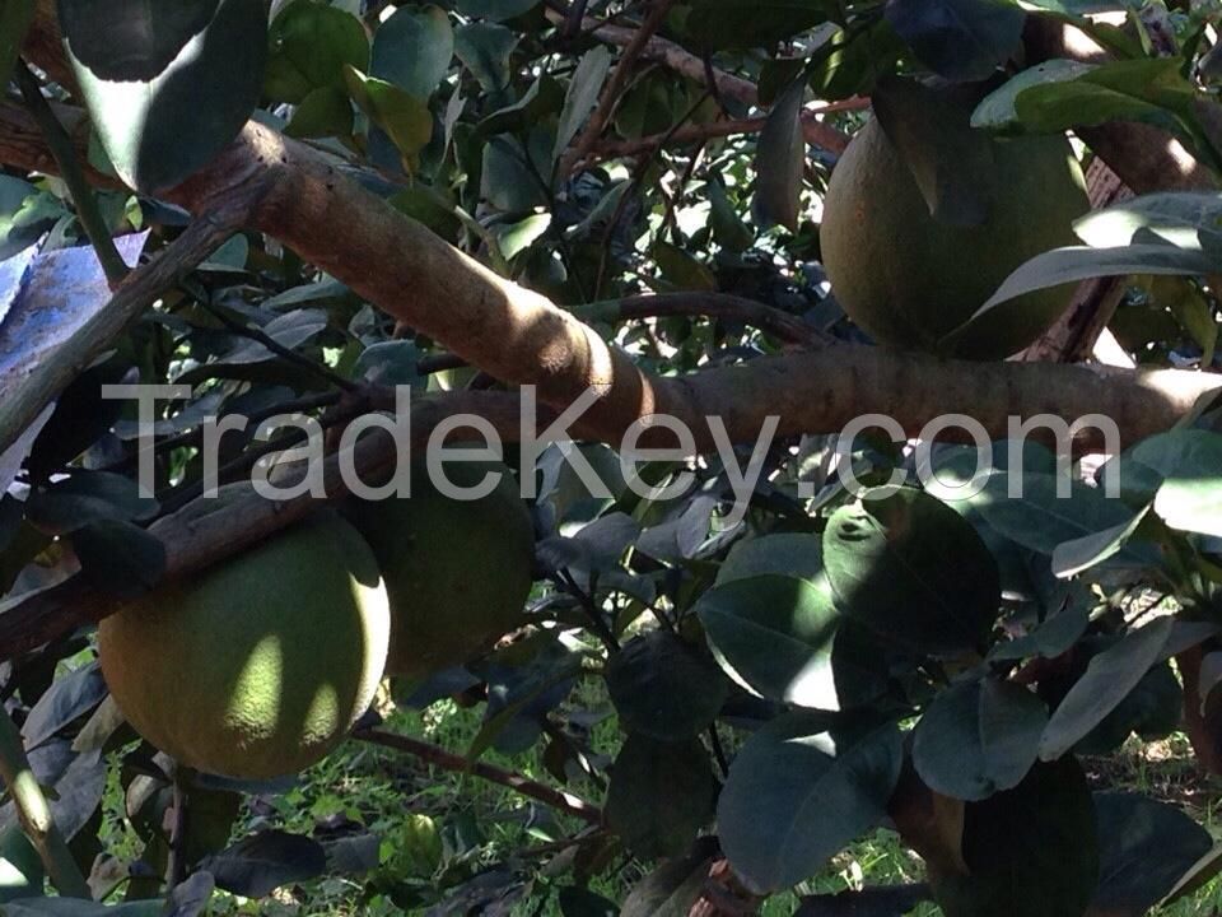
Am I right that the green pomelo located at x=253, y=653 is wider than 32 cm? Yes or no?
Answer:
no
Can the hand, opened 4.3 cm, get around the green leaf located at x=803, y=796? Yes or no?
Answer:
no
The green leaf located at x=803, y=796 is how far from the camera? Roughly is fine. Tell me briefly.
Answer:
Approximately 108 cm.
